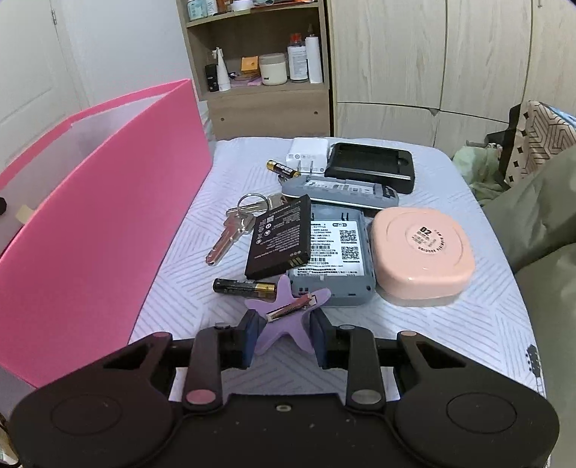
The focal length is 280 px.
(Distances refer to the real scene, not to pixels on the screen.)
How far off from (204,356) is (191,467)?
0.041m

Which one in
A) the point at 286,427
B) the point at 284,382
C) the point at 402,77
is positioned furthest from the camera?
the point at 402,77

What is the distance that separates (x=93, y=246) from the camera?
13.0 centimetres

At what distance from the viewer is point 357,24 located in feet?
2.220

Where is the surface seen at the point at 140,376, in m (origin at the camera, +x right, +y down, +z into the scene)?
(-0.039, 0.037, 0.060)

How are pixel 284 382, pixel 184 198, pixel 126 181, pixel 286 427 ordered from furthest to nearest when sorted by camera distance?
pixel 184 198, pixel 126 181, pixel 284 382, pixel 286 427

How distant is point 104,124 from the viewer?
10.96 inches

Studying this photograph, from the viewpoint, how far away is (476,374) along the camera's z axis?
56mm

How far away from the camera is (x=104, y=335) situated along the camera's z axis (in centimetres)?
13.6

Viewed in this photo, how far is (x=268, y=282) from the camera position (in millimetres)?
175

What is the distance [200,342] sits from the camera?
0.269 feet

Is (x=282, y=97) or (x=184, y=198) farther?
(x=282, y=97)

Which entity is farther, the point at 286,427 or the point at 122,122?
the point at 122,122

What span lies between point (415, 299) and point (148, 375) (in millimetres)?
149

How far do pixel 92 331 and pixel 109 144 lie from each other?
0.110 meters

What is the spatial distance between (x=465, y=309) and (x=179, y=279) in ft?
0.669

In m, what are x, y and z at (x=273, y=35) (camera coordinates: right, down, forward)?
(-0.057, -0.850, 0.973)

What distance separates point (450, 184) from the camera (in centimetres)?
26.1

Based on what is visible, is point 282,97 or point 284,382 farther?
point 282,97

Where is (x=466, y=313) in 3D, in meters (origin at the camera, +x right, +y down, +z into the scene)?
(0.118, 0.050, 0.152)

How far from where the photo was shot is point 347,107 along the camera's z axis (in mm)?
890

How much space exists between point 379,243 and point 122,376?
15.4 centimetres

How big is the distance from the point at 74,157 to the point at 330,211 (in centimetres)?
34.5
